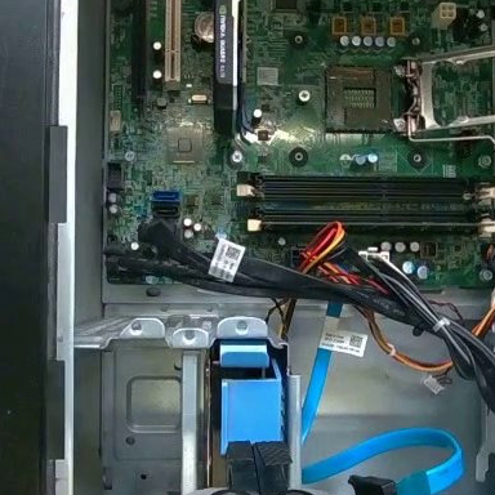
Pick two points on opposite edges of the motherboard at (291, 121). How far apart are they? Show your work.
Real span ≈ 22.0 cm
Endpoints: (106, 121), (467, 121)
Apparent span = 467 − 106 = 361 px
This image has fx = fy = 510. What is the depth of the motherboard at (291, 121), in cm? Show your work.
Depth = focal length × real span ÷ apparent span = 510 × 22.0 ÷ 361 = 31.1 cm
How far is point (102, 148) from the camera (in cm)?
31.8
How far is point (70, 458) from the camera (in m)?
0.165
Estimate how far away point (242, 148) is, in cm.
32.0
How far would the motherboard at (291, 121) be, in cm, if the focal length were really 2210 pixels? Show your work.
Depth = focal length × real span ÷ apparent span = 2210 × 22.0 ÷ 361 = 134.7 cm
